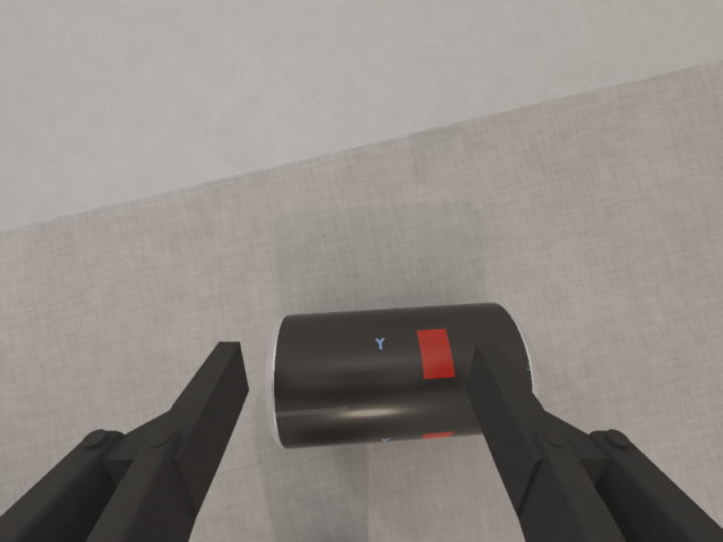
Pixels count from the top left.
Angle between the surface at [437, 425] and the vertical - 56°
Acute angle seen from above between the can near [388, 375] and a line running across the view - 4°
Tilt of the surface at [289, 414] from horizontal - 12°
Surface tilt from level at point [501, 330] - 40°
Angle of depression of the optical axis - 86°
